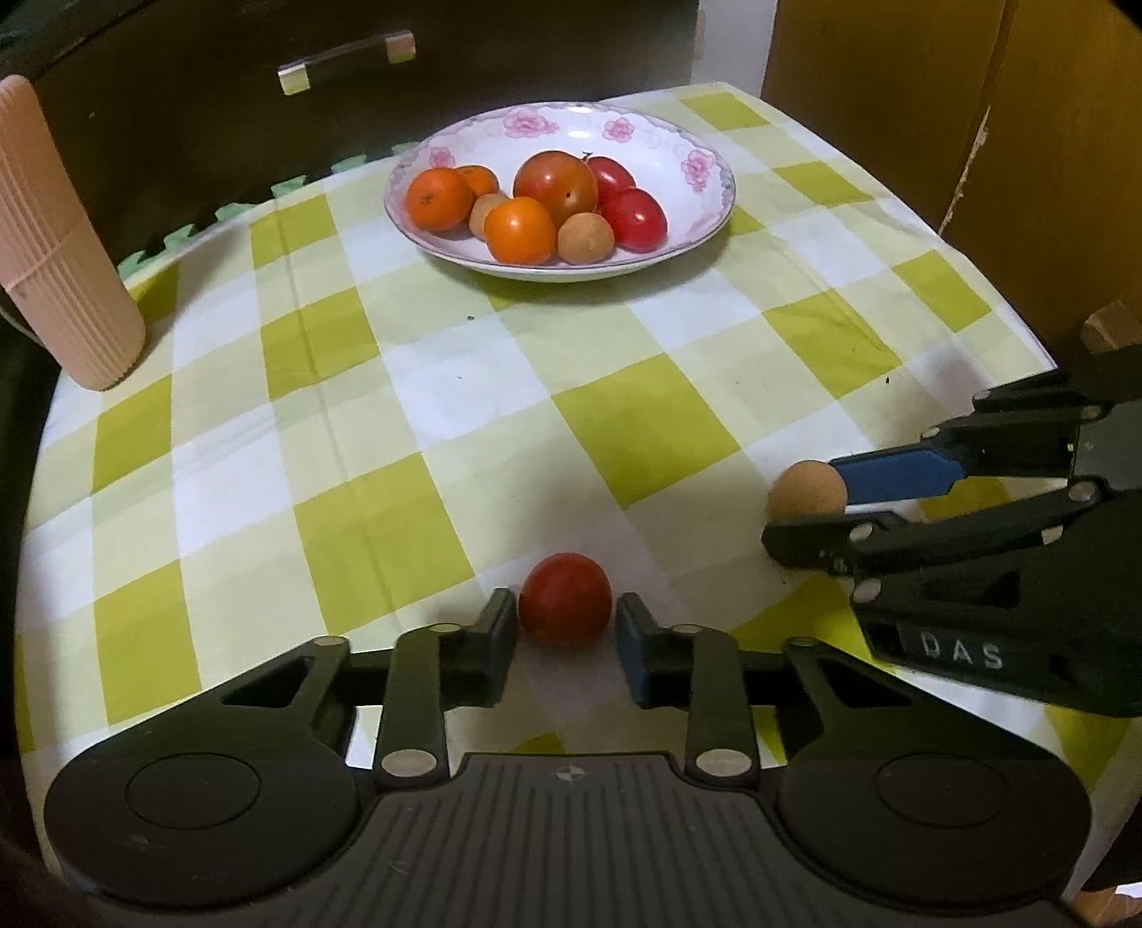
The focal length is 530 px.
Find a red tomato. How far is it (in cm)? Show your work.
Position in the image: (566, 598)
Edges: (565, 552), (565, 648)
Size in the image = 648 − 552 = 96 px
True size ≈ 2.8 cm
Distance from the camera = focal length × true size / size in the image = 530 × 2.8 / 96 = 15.5 cm
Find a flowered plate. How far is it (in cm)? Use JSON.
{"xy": [686, 154], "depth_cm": 26.9}
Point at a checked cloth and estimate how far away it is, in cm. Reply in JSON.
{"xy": [643, 422], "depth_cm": 21.1}
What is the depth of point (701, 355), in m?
0.228
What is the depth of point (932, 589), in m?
0.092
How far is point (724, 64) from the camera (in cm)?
70.9
